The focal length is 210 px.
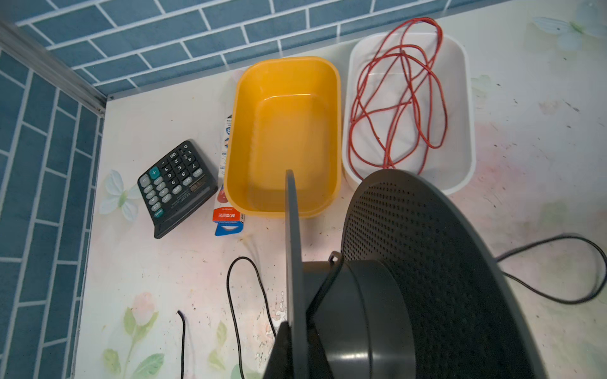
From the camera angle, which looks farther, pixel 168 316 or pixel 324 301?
pixel 168 316

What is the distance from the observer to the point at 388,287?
0.396 feet

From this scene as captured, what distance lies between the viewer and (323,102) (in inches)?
14.87

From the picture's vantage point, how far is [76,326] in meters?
0.392

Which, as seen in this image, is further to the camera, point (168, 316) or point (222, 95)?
point (222, 95)

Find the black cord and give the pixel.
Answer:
(242, 257)

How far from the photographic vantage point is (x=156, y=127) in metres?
0.431

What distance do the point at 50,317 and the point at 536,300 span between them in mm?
734

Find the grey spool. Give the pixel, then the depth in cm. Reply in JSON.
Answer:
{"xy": [427, 262], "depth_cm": 9.7}

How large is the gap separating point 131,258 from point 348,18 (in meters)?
0.582

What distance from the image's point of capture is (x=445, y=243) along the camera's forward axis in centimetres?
8.7

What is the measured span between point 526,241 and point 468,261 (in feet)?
1.102

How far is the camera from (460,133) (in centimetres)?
29.3

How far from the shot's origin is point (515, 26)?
1.239 feet

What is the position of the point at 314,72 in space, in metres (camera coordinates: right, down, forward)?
(0.031, -0.208, 0.352)

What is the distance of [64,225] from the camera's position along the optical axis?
15.85 inches

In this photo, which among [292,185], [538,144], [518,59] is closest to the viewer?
[292,185]

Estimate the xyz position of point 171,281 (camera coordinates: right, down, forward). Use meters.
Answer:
(-0.201, 0.112, 0.346)

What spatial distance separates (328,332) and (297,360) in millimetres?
49
